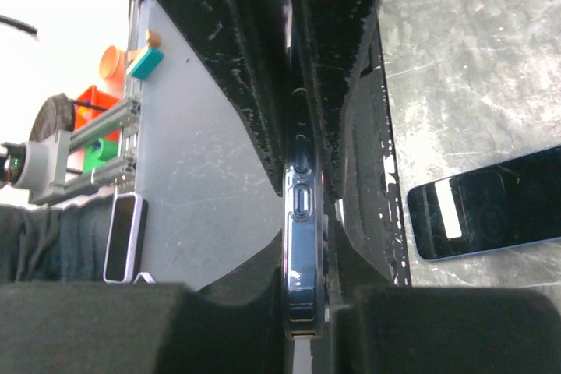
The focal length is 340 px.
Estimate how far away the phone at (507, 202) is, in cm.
28.3
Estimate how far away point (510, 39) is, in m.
0.306
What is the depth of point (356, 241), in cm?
35.3
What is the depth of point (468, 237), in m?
0.292
